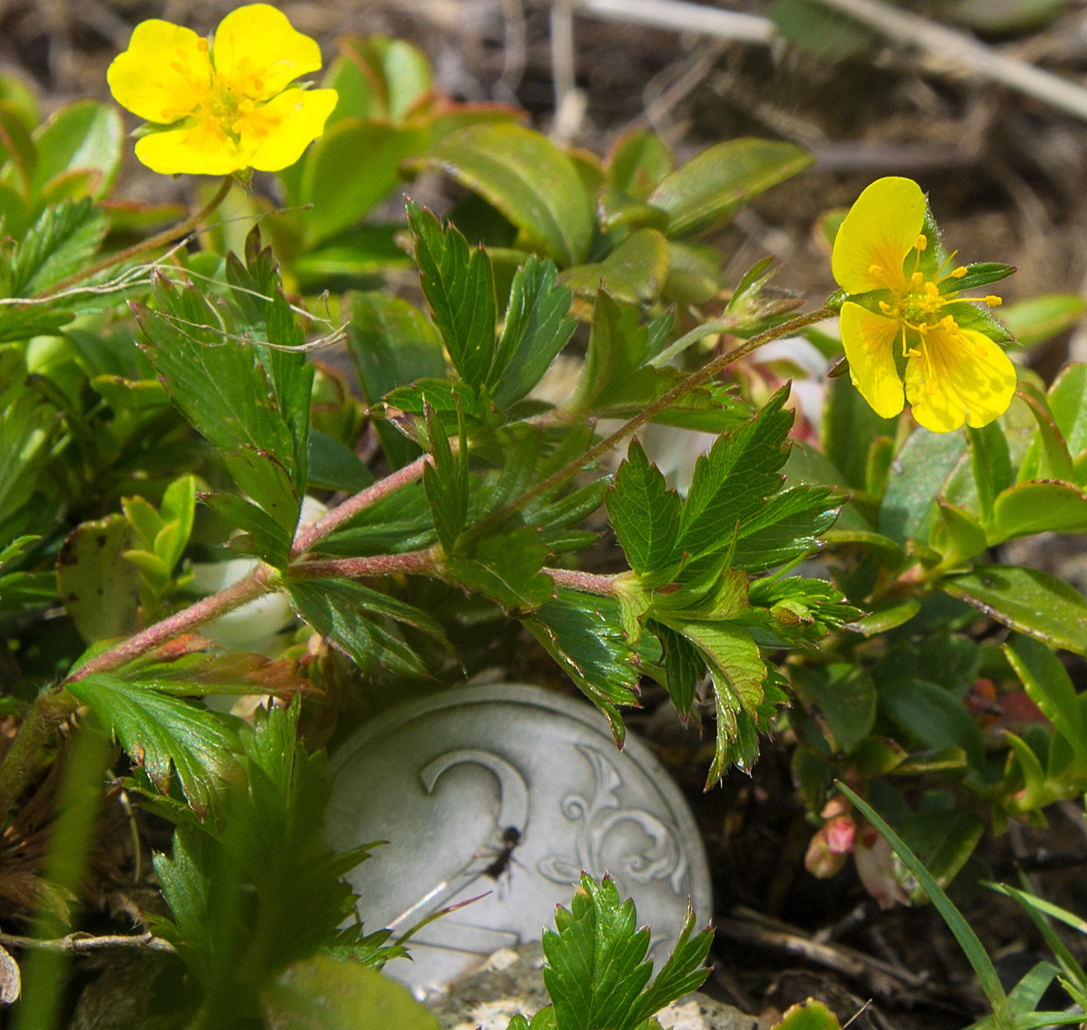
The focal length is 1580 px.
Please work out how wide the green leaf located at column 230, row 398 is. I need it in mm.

7 millimeters

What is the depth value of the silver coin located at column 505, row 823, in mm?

104 millimeters

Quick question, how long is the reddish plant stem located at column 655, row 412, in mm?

23 millimeters

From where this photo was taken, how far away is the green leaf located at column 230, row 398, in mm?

95 millimeters

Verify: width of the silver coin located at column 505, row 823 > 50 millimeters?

no

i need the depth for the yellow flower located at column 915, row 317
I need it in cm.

8.8 centimeters

